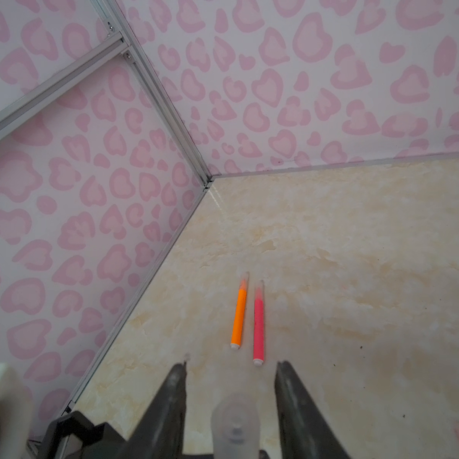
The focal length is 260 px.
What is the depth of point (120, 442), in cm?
13.4
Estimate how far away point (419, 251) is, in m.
0.390
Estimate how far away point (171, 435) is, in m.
0.070
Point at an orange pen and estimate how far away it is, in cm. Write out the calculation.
Location: (244, 278)
Opposite edges: (234, 349), (246, 272)
Size in pixels = sqrt((246 - 234)^2 + (349 - 272)^2) = 78 px
Physical size: about 13.7 cm
Distance = focal length * physical size / size in pixels = 260 * 13.7 / 78 = 45.7 cm
